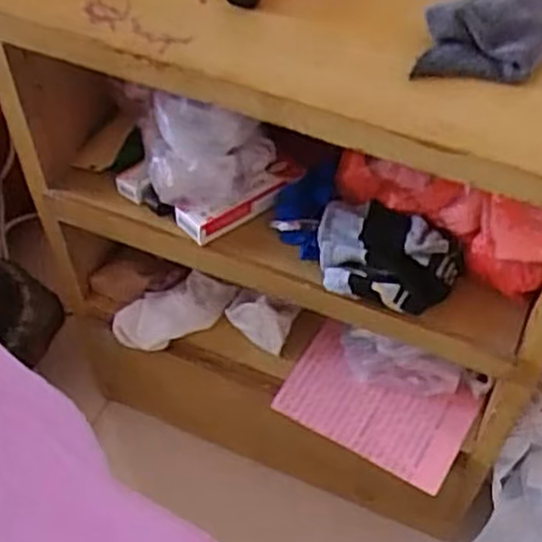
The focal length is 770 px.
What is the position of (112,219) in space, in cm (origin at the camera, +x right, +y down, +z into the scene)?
(-16.1, -5.1, 79.7)

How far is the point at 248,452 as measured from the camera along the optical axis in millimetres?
1056

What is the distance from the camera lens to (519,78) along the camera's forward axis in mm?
565

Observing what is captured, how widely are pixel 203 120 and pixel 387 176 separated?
6.95 inches

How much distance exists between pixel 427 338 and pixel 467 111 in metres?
0.23

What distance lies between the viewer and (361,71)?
0.57 metres

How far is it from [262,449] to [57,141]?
1.551ft

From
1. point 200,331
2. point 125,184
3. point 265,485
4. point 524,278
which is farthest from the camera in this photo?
point 265,485

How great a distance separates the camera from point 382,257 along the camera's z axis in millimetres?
709

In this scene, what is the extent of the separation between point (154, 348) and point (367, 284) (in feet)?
1.11

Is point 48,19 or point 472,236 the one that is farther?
point 472,236

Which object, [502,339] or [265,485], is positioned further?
[265,485]

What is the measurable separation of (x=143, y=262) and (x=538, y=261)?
0.47 m

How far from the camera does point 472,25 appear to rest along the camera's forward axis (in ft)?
1.84

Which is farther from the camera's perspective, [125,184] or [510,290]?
[125,184]

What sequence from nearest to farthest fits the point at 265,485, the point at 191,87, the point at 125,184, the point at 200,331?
the point at 191,87
the point at 125,184
the point at 200,331
the point at 265,485

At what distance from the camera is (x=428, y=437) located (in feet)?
2.75

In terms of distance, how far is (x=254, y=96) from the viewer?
0.56 m

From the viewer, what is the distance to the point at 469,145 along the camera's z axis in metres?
0.53

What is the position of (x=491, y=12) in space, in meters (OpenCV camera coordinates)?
(0.164, -0.191, 0.573)

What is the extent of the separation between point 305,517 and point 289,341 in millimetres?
298

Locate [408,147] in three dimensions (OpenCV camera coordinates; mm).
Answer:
(97, -86, 539)

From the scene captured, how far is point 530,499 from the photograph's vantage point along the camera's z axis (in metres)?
0.83
